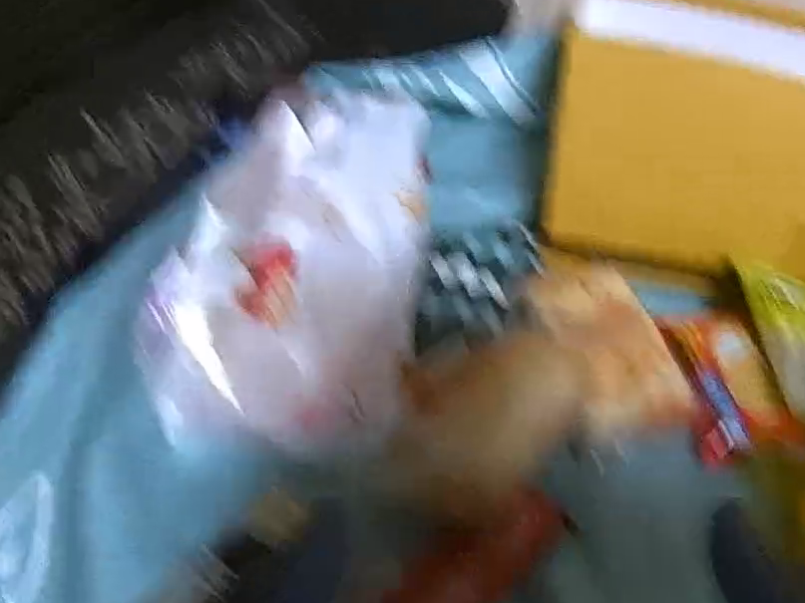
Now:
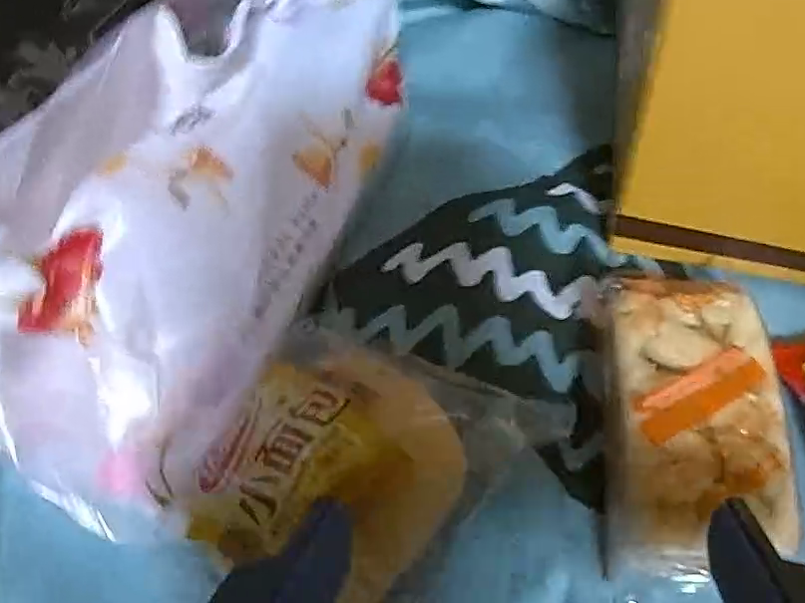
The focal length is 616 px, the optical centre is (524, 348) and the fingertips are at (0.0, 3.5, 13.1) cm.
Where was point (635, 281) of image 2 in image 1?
[557, 279]
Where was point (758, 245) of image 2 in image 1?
[646, 253]
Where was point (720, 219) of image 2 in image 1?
[617, 237]
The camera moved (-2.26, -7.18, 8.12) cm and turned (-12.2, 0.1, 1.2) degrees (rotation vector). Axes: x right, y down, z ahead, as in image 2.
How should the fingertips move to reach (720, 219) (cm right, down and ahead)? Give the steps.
In image 1: (617, 237)
Lens distortion: small
With the camera's turn undone = (617, 237) rotated by (12.2, -0.1, -1.2) degrees = (618, 92)
Parallax in y = 92 - 219 = -127 px
Pixels from centre = 92 - 348 = -256 px
Depth = (focal length × move down - pixels from centre × move ahead) / parallax = (616 × (-7.18) - (-256) × 8.12) / (-127) = (-4422.88 - (-2078.72)) / (-127) = -2344.16 / (-127) = 18.5 cm
Right of the camera ≈ 6.2 cm
Down from the camera ≈ -4.0 cm
From the fingertips = (right, down, depth) - fingertips = (6.2, -4.0, 18.5) - (0.0, 3.5, 13.1) = (6.2, -7.5, 5.4) cm
Between the fingers? no
